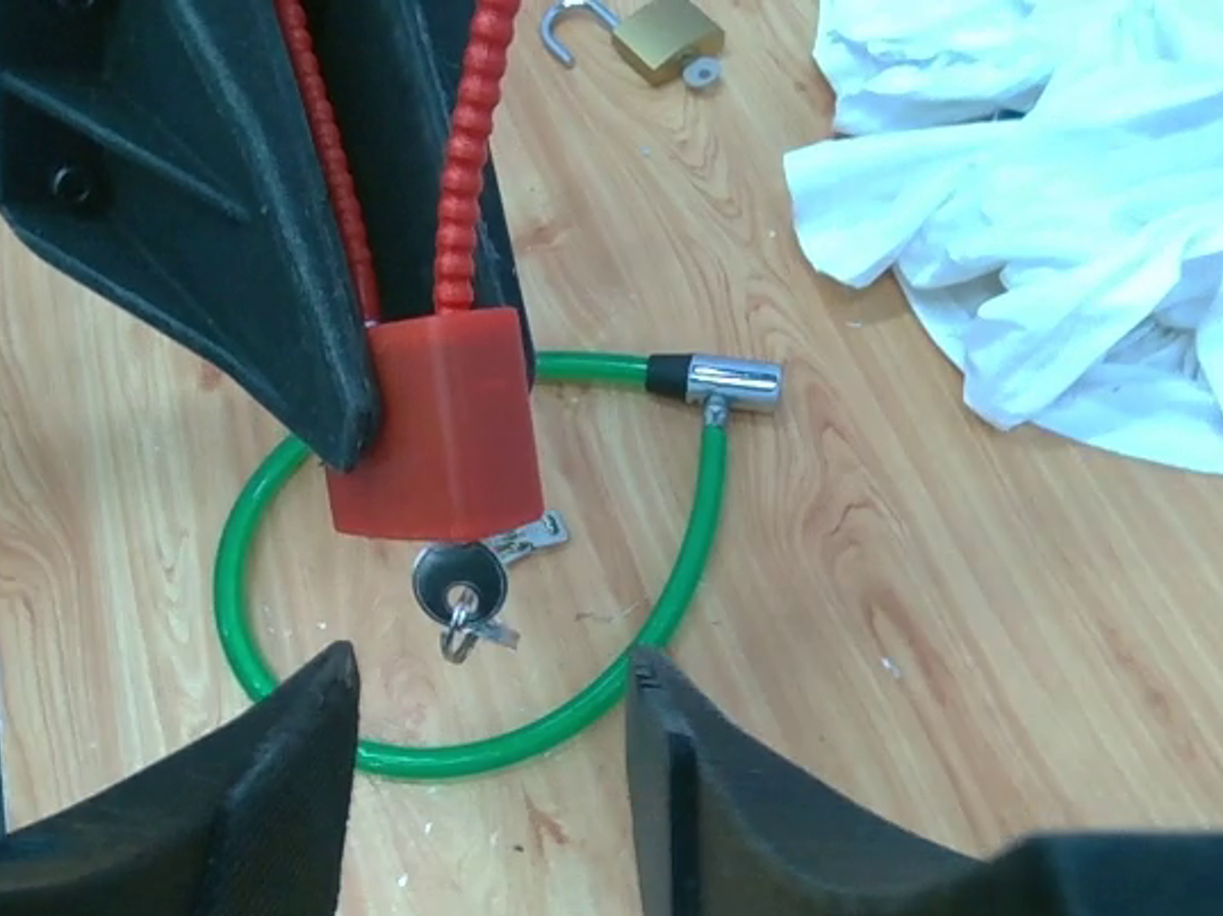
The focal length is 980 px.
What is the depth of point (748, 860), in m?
0.071
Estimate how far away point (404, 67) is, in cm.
14.0
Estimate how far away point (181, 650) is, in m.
0.410
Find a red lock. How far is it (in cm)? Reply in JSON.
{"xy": [447, 484], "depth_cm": 13.2}
